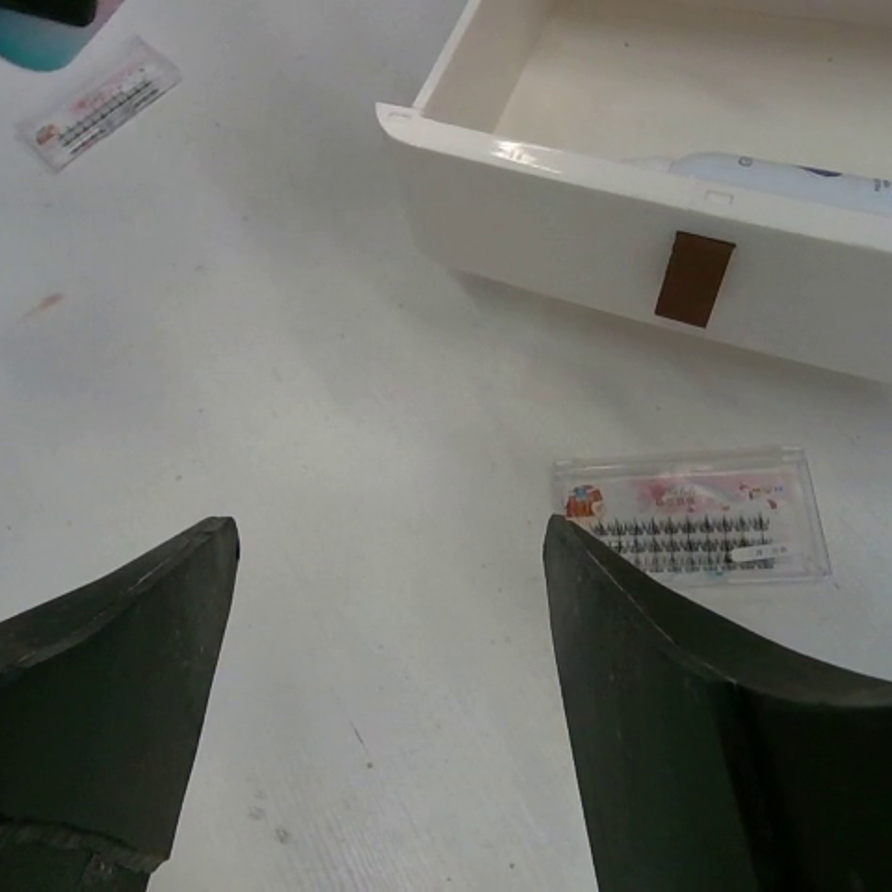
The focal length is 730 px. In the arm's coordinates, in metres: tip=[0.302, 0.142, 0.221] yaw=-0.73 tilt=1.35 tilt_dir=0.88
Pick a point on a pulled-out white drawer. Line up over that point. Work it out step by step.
Pulled-out white drawer: at (545, 93)
Where the gripper would land: (472, 693)
Offset right in the picture: about 0.050 m
Offset up in the picture: about 0.270 m
Picture right, in the arm's axes = (cos(yaw), sin(yaw)) = (cos(-0.73), sin(-0.73)) = (0.745, -0.667)
Picture up, in the arm's axes = (-sin(yaw), cos(yaw)) = (0.667, 0.745)
Move = offset right * picture right + offset up * picture up = 0.050 * (0.745, -0.667) + 0.270 * (0.667, 0.745) = (0.217, 0.168) m
Goal = tip + move = (0.302, 0.142) + (0.217, 0.168) = (0.519, 0.310) m
Length of the move = sqrt(0.217^2 + 0.168^2) = 0.274 m
Lined up before moving (within 0.02 m)? 0.274 >= 0.02, so no
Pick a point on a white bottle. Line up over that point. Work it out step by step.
White bottle: at (842, 190)
Where the gripper would land: (472, 693)
Offset right in the picture: about 0.147 m
Offset up in the picture: about 0.150 m
Picture right, in the arm's axes = (cos(yaw), sin(yaw)) = (cos(-0.73), sin(-0.73)) = (0.745, -0.667)
Picture up, in the arm's axes = (-sin(yaw), cos(yaw)) = (0.667, 0.745)
Move = offset right * picture right + offset up * picture up = 0.147 * (0.745, -0.667) + 0.150 * (0.667, 0.745) = (0.210, 0.014) m
Goal = tip + move = (0.302, 0.142) + (0.210, 0.014) = (0.512, 0.156) m
Length of the move = sqrt(0.210^2 + 0.014^2) = 0.210 m
Lined up before moving (within 0.02 m)? 0.210 >= 0.02, so no
